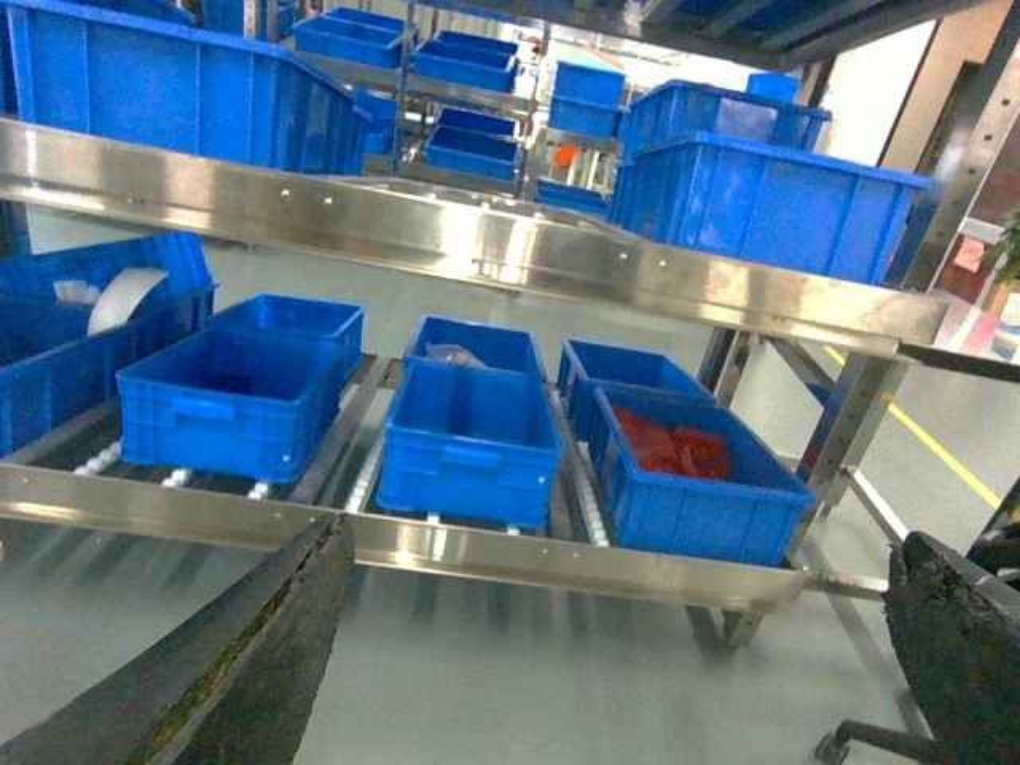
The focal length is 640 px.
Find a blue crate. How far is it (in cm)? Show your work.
Position in the image: (475, 445)
Edges: (386, 432), (558, 455)
Apparent size = √((558 − 386)² + (455 − 432)²) = 174 px
Physical size ≈ 31.3 cm
Distance from the camera = focal length × physical size / apparent size = 640 × 31.3 / 174 = 115.1 cm
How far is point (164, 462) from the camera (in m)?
1.182
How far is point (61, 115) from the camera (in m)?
0.824
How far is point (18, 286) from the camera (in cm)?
149.4
